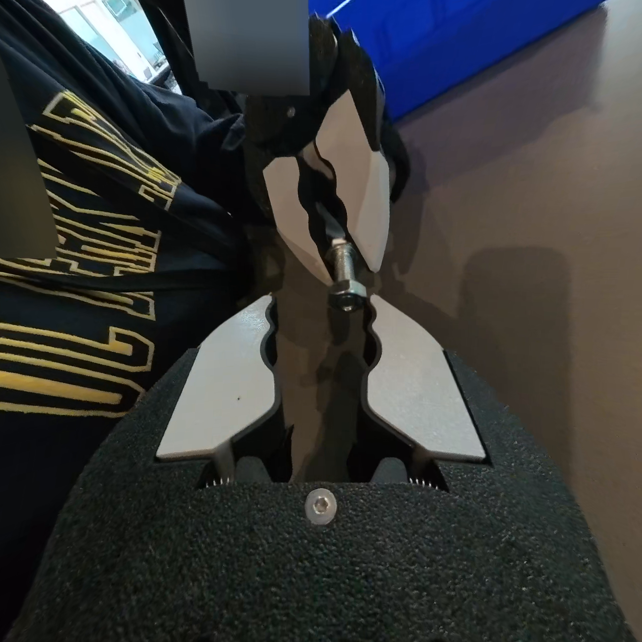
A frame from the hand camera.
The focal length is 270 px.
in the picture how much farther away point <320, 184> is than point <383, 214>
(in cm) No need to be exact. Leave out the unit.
5
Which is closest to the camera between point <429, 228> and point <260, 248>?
point <429, 228>
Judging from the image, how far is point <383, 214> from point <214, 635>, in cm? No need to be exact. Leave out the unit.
14
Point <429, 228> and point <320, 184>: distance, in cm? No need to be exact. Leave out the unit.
9
